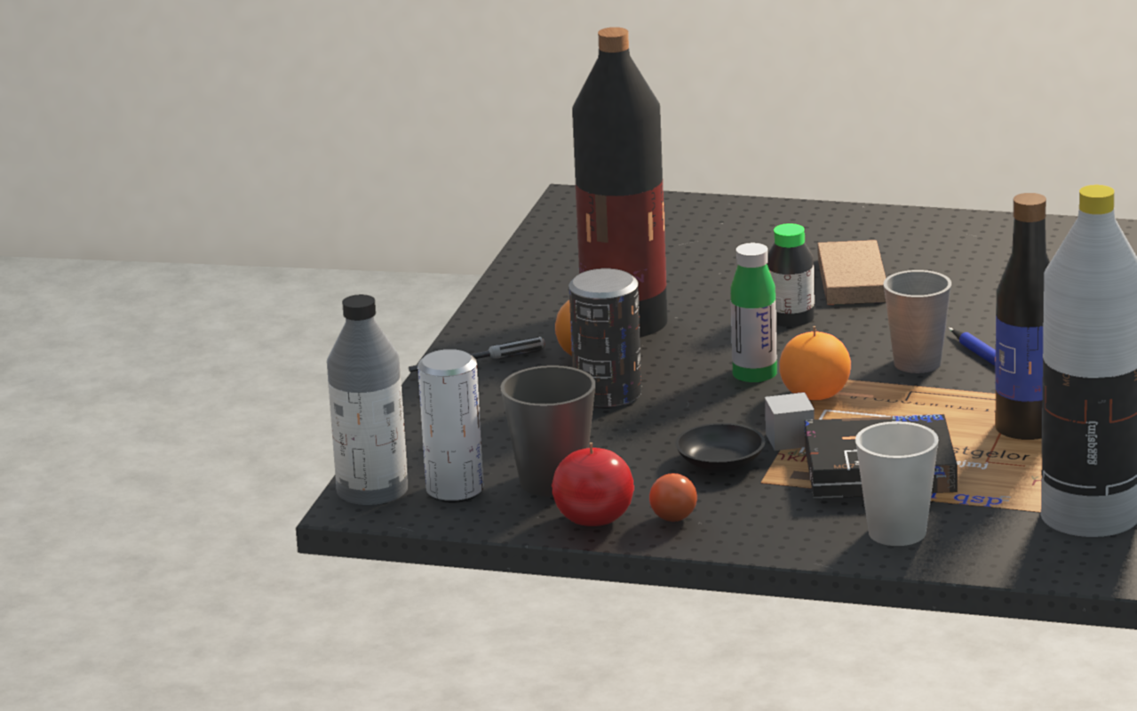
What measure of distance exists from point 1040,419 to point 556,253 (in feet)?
2.217

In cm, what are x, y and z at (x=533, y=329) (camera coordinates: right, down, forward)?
(-3.6, -2.7, 357.5)

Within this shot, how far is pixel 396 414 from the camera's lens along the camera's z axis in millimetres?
3208

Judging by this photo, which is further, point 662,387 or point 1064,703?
point 1064,703

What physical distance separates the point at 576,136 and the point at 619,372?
26.0cm

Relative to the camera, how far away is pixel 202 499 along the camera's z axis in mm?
5238

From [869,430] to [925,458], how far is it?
2.70 inches

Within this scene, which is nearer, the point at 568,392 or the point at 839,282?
the point at 568,392

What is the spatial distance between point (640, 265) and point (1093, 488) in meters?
0.614

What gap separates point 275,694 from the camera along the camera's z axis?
15.394 ft

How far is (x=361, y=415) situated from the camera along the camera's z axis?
3190 millimetres

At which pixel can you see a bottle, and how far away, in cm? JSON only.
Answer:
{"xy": [1021, 323], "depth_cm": 324.4}

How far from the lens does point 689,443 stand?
3.292 metres

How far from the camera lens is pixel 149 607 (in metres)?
4.932

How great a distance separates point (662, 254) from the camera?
3534mm

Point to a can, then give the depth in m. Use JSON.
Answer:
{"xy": [607, 334], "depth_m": 3.358}

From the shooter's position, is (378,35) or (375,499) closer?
(375,499)

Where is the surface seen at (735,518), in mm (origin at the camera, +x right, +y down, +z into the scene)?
(151, 147, 3171)

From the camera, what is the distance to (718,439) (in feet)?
10.837
